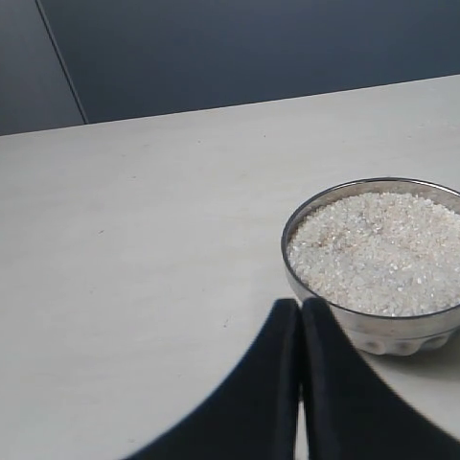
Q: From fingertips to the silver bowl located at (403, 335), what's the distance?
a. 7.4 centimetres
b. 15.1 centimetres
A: b
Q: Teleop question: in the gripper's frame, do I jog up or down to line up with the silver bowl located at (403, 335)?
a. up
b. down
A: b
